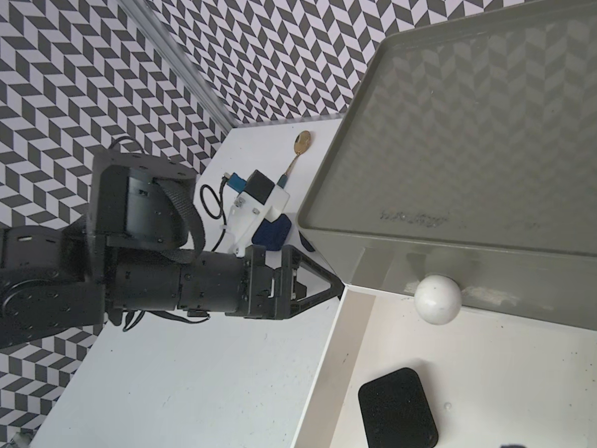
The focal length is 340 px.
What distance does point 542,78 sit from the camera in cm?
19.9

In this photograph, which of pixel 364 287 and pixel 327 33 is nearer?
pixel 364 287

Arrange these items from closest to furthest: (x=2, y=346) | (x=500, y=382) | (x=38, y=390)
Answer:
1. (x=500, y=382)
2. (x=2, y=346)
3. (x=38, y=390)

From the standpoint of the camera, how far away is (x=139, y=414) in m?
0.501

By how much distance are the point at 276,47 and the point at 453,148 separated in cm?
52.4

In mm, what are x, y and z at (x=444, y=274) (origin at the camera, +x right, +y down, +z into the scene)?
(85, 28, 184)

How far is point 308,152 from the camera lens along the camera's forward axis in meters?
0.664

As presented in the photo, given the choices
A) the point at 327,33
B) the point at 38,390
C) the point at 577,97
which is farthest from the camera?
the point at 38,390

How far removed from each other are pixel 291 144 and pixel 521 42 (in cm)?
50.5

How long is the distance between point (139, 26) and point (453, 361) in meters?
0.808

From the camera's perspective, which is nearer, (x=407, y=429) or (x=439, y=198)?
(x=439, y=198)

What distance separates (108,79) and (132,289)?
0.554 metres

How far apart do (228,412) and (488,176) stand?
0.403 meters

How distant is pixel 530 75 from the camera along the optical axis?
20.5cm

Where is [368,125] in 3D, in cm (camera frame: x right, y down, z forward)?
(5.5, -6.8, 25.9)

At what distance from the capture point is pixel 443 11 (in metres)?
0.467

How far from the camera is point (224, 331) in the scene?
508mm

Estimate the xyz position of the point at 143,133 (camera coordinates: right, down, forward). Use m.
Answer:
(-0.310, -0.167, 0.774)

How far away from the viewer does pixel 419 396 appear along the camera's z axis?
0.255m

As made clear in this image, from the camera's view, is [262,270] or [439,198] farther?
[262,270]

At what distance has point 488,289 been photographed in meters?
0.174

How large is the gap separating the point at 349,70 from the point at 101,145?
19.00 inches

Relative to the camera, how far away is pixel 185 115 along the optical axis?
843 millimetres
